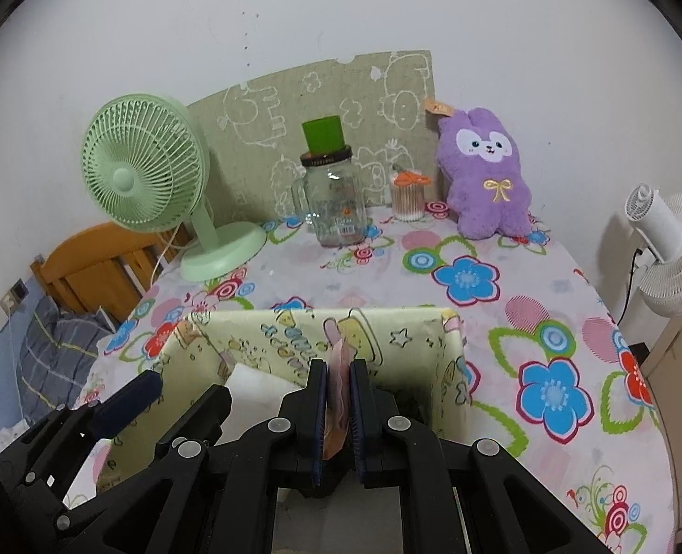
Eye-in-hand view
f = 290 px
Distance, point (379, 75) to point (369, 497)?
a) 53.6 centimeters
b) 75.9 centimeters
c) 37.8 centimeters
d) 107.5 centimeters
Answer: a
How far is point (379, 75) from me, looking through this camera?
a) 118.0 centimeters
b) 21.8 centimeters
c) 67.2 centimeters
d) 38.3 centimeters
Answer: d
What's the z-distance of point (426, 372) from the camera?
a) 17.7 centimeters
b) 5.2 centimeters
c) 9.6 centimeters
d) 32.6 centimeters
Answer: a
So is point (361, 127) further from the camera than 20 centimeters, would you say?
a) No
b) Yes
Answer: b
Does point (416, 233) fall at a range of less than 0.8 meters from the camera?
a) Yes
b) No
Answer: a
